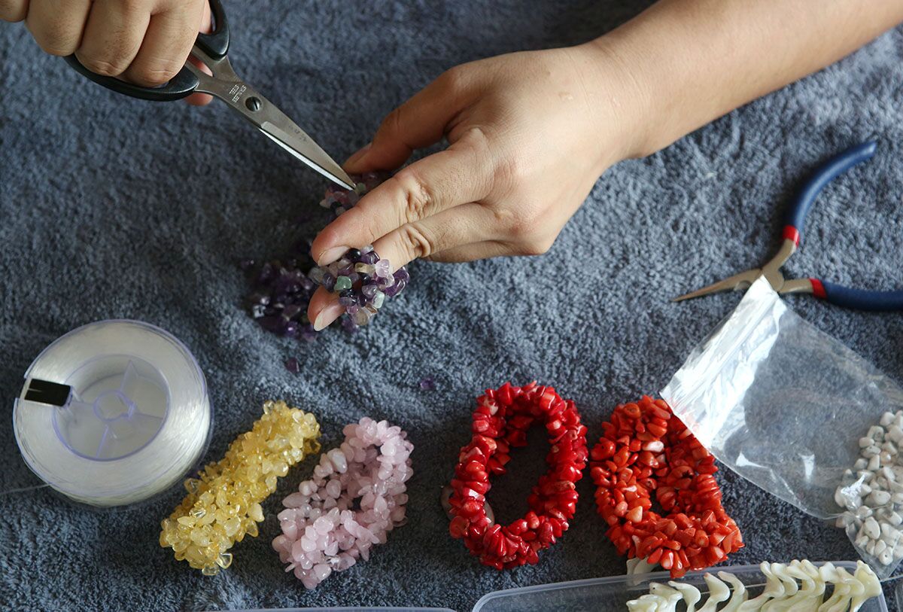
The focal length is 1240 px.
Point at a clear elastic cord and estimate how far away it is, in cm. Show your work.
Location: (114, 414)
Endpoints: (23, 456), (202, 372)
Apparent span = √((202 − 23)² + (456 − 372)²) = 198 px
Physical span ≈ 8.2 cm
Depth = focal length × physical span ÷ apparent span = 1240 × 8.2 ÷ 198 = 51.4 cm
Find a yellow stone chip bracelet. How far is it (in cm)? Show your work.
Location: (238, 488)
Endpoints: (177, 560), (302, 412)
Apparent span = √((302 − 177)² + (560 − 412)²) = 194 px
Physical span ≈ 7.9 cm
Depth = focal length × physical span ÷ apparent span = 1240 × 7.9 ÷ 194 = 50.5 cm
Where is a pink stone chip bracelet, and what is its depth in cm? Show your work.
Location: (335, 507)
Endpoints: (294, 574), (399, 427)
Apparent span = √((399 − 294)² + (574 − 427)²) = 181 px
Physical span ≈ 7.4 cm
Depth = focal length × physical span ÷ apparent span = 1240 × 7.4 ÷ 181 = 50.7 cm
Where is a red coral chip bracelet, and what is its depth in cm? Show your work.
Location: (492, 458)
Endpoints: (494, 566), (539, 388)
Apparent span = √((539 − 494)² + (566 − 388)²) = 184 px
Physical span ≈ 7.5 cm
Depth = focal length × physical span ÷ apparent span = 1240 × 7.5 ÷ 184 = 50.5 cm
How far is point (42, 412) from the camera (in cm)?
51.0
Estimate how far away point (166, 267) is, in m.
0.544
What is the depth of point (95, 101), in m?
0.569
